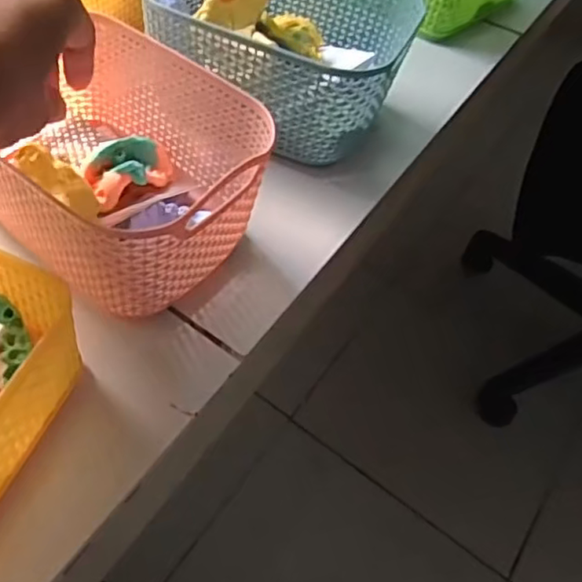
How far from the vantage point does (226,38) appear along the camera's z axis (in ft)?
1.143

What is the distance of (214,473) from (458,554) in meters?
0.403

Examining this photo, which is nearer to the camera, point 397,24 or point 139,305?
point 139,305

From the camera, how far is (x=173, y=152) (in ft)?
1.209

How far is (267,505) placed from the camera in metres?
1.116

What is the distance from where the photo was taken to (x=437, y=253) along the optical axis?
4.907ft

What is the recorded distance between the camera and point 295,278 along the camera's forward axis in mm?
353

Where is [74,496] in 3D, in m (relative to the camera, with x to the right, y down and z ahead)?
(-0.095, 0.088, 0.267)

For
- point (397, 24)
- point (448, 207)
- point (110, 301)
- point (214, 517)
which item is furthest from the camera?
point (448, 207)

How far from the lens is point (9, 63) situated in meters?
0.197

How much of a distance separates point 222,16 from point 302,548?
94.3 cm

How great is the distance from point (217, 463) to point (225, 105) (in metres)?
0.880

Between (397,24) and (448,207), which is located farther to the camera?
(448,207)

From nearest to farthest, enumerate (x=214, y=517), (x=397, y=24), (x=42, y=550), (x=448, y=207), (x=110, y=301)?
(x=42, y=550) < (x=110, y=301) < (x=397, y=24) < (x=214, y=517) < (x=448, y=207)

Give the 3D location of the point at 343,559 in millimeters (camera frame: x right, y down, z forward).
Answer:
(72, 433, 1105)

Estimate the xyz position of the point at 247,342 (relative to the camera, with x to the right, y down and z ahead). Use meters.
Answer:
(-0.025, 0.025, 0.325)

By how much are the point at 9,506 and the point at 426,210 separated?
1.449m

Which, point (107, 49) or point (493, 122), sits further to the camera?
point (493, 122)

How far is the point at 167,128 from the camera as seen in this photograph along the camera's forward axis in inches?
14.25

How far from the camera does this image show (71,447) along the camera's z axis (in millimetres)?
279

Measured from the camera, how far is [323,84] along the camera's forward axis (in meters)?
0.347

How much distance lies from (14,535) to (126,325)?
0.357 feet
